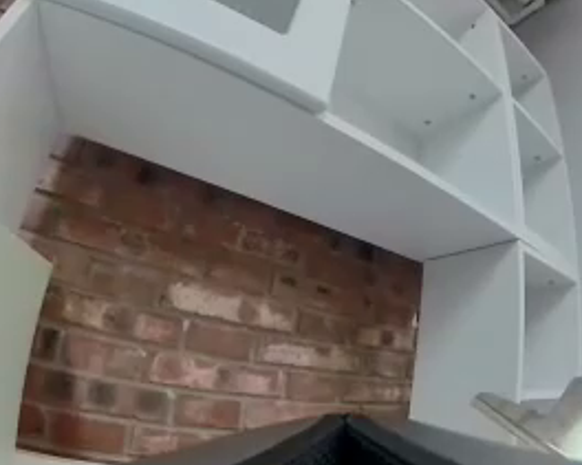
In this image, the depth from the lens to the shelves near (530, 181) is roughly seventy-six centimetres.
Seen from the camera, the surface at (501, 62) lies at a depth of sixty-three centimetres.
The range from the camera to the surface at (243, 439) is nine centimetres.
